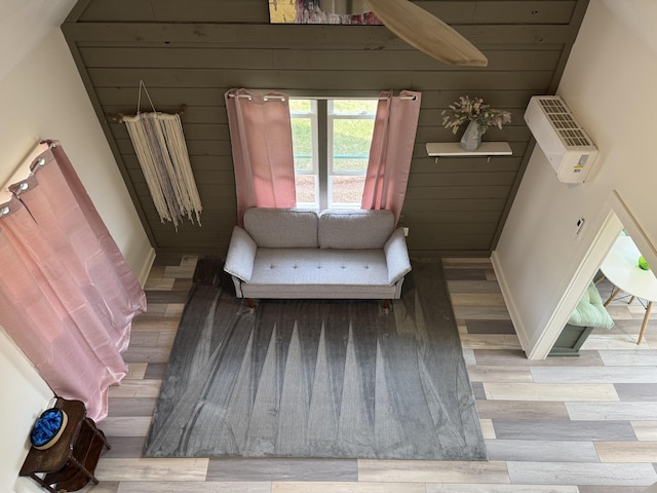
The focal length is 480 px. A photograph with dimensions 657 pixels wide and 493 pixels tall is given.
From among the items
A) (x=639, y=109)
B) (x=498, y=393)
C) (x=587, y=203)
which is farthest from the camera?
(x=498, y=393)

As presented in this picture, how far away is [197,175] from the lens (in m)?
3.96

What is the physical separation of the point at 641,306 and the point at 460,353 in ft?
5.91

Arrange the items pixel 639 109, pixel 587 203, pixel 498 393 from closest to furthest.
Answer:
1. pixel 639 109
2. pixel 587 203
3. pixel 498 393

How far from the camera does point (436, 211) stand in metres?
4.22

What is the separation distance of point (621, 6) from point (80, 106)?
3433 mm

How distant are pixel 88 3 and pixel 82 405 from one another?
8.32 ft

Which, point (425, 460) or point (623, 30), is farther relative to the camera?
point (425, 460)

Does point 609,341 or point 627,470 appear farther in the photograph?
point 609,341

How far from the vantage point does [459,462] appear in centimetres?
323

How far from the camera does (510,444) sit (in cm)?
332

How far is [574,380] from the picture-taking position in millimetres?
3693

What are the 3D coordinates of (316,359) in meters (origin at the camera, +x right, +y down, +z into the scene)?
(-0.09, 0.90, 3.78)

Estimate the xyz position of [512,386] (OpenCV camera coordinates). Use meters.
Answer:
(1.42, 1.08, 3.65)

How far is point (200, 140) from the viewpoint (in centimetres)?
372

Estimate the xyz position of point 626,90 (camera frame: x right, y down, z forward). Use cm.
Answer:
(164, -85, 261)

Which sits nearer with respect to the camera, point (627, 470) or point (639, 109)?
point (639, 109)

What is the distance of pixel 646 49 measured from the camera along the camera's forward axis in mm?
2443

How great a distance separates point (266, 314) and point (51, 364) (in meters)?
1.68

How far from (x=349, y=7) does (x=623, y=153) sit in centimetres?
178

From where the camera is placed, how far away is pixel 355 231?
4102 millimetres

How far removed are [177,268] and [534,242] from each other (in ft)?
10.4

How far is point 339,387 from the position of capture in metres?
3.62
